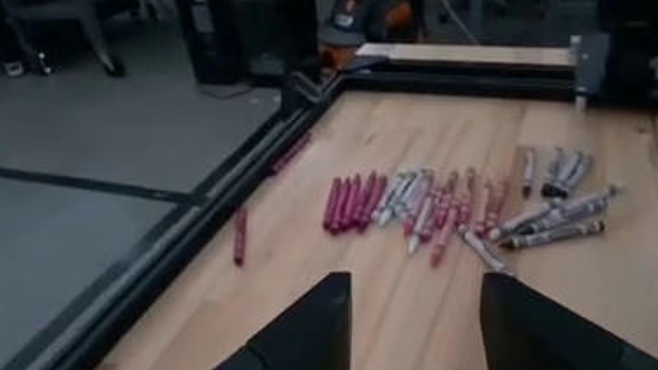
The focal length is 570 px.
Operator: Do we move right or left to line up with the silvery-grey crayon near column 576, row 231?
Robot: right
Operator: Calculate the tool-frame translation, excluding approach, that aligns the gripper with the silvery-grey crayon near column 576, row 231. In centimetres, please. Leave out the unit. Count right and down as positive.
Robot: 15.8, 13.1
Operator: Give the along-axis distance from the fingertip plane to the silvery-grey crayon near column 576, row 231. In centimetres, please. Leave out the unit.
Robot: 34.7
